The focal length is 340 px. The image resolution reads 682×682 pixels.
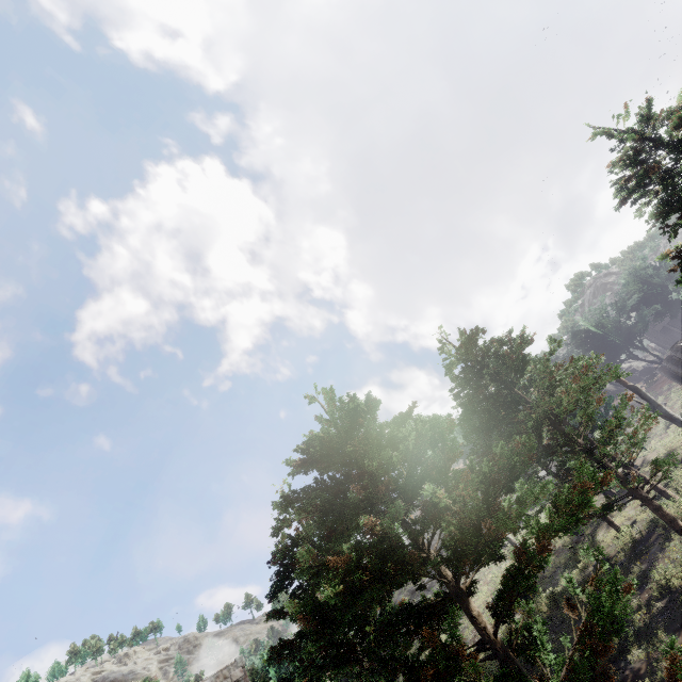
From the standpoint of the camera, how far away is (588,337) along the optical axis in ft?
169

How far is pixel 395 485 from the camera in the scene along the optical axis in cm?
671

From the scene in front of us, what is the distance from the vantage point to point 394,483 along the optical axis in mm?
6691

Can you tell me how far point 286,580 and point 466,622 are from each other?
721 inches

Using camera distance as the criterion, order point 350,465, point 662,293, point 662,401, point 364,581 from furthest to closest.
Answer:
point 662,293 → point 662,401 → point 350,465 → point 364,581

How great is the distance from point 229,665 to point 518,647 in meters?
18.3

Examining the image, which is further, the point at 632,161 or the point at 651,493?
the point at 651,493

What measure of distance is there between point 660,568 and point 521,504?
1382 centimetres

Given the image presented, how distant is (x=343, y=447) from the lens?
742 cm

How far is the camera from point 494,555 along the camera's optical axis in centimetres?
671

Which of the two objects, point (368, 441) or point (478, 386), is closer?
point (368, 441)

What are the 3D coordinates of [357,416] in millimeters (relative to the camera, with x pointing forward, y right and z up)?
(7645, 370, -1684)

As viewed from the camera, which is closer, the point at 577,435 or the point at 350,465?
the point at 350,465

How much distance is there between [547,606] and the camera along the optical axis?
16469 mm

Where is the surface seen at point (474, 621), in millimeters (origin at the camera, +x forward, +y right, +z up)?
(5801, 2275, -4777)

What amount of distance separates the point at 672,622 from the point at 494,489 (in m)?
9.69

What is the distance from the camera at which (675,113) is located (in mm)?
10250

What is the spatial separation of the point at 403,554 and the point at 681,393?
39851 millimetres

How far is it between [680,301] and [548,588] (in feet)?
164

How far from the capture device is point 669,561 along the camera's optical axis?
12.7 m

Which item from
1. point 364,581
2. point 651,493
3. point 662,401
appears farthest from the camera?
point 662,401

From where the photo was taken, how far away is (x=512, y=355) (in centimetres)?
1402

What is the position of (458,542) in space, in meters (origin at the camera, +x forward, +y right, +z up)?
(5.57, 1.92, -3.30)
